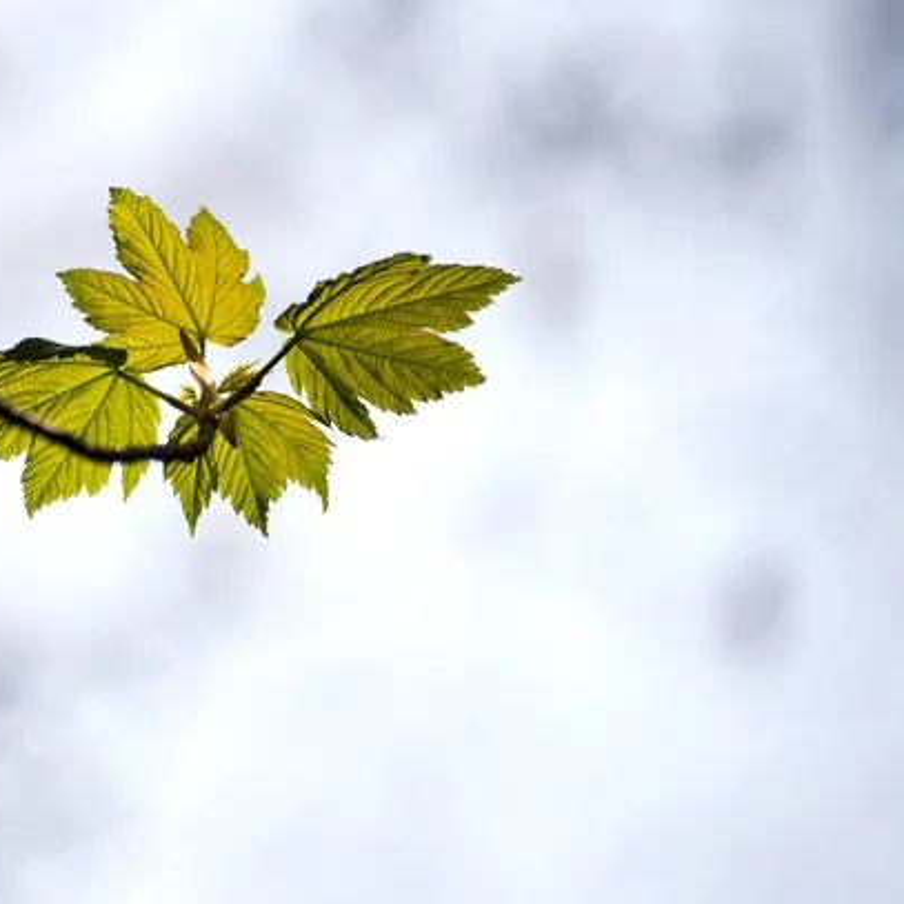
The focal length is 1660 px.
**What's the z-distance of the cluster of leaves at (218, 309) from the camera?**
390 millimeters

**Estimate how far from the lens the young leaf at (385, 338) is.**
381 millimeters

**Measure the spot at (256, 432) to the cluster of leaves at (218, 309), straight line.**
31 millimeters

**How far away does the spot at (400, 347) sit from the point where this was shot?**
383 millimeters

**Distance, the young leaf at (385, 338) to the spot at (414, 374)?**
11 millimeters

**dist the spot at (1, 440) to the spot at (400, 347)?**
94 millimeters

